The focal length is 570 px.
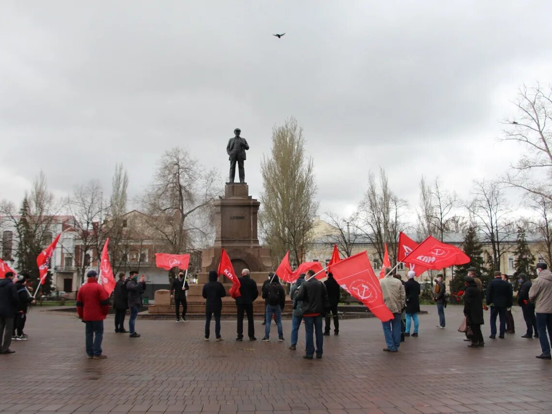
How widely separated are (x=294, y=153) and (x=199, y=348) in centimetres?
4062

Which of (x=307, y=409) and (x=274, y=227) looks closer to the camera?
(x=307, y=409)

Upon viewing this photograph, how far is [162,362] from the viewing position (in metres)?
11.1

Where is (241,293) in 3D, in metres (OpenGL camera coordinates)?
(-0.89, -2.25, -14.64)

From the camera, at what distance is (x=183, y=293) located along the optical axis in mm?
20779

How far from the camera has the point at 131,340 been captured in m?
14.8

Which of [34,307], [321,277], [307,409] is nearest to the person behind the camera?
[307,409]

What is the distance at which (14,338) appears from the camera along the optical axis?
15022mm

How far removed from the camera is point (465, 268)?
47807 millimetres

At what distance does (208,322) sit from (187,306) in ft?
30.1

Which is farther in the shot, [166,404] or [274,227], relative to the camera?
[274,227]

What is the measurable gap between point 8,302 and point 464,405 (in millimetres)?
9567

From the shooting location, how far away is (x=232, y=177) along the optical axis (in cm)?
2604

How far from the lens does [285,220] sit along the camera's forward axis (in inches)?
2001

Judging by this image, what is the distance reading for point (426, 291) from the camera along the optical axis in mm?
50079

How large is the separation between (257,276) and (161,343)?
9925mm

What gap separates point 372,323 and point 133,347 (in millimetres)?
10190

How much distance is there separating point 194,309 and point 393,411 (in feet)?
57.3

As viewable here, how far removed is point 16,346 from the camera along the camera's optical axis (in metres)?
13.5

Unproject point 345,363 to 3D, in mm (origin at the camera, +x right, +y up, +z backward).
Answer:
(1327, -2999, -10857)

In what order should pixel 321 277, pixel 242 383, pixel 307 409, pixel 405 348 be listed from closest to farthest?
1. pixel 307 409
2. pixel 242 383
3. pixel 405 348
4. pixel 321 277

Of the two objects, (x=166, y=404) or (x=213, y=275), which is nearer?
(x=166, y=404)

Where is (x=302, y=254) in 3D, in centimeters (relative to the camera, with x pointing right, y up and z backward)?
(245, -437, -5211)
